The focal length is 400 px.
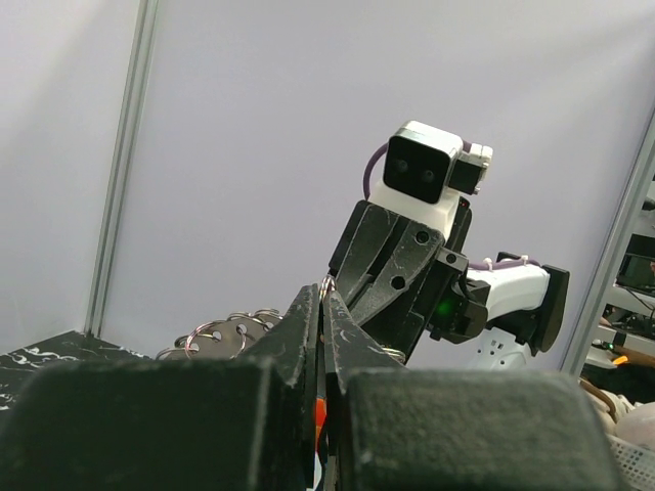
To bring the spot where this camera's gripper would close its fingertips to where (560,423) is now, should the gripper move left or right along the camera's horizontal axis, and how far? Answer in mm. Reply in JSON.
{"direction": "right", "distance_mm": 20}

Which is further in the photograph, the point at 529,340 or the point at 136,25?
the point at 136,25

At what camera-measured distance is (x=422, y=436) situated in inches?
1.21

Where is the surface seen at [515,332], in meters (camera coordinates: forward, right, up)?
(0.548, 0.258, -0.116)

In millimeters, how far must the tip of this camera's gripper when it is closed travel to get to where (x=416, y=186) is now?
139

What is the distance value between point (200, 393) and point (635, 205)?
0.919 metres

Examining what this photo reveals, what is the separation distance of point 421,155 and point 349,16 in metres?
0.680

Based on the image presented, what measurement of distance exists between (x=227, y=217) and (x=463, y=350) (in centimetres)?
57.7

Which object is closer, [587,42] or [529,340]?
[529,340]

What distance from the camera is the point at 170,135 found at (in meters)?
0.880

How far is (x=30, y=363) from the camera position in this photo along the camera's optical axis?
74.8 cm

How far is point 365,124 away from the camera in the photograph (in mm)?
806

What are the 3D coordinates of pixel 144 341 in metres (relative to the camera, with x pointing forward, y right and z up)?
(0.941, -0.437, -0.218)

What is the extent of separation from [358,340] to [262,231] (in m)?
0.789

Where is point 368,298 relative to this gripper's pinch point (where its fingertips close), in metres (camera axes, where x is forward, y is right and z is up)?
(0.069, 0.024, -0.007)

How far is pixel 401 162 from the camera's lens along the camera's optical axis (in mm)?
254

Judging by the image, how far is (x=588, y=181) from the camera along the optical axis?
74.7 cm

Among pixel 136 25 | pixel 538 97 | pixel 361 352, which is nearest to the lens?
pixel 361 352

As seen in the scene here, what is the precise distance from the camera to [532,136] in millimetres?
756

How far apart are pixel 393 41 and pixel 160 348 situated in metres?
0.845

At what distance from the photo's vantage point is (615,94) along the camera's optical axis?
726mm

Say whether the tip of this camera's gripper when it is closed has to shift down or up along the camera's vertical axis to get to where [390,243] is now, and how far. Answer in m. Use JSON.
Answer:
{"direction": "up", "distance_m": 0.023}

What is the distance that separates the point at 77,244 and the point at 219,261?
30.7cm

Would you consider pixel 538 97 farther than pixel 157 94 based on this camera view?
No

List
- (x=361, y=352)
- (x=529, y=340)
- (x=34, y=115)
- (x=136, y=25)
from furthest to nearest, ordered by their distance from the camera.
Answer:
(x=136, y=25) → (x=34, y=115) → (x=529, y=340) → (x=361, y=352)

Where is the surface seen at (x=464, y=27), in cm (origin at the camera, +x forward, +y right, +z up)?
(75.6, 25.9, 42.5)

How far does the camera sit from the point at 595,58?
2.381ft
